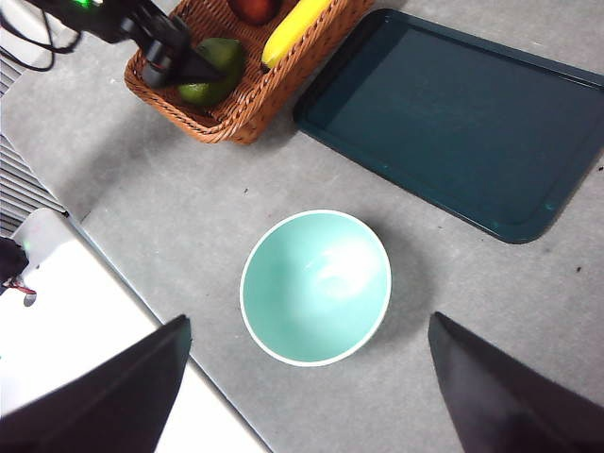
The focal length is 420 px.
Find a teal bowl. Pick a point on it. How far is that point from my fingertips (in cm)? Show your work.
Where the fingertips would meet: pixel (312, 327), depth ≈ 12.3 cm
Teal bowl: pixel (315, 288), depth ≈ 37.4 cm
Ahead = object depth − fingertip depth = 37.4 − 12.3 = 25.1 cm
Right of the fingertips ≈ 0.4 cm
Down from the fingertips ≈ 2.6 cm
Distance = √(ahead² + right² + down²) = √(25.1² + 0.4² + 2.6²) = 25.2 cm
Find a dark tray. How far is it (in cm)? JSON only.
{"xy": [487, 127], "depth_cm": 37.2}
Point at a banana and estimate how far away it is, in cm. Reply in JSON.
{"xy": [296, 19], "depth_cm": 42.9}
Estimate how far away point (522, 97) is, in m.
0.371
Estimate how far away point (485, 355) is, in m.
0.094
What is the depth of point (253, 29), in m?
0.514
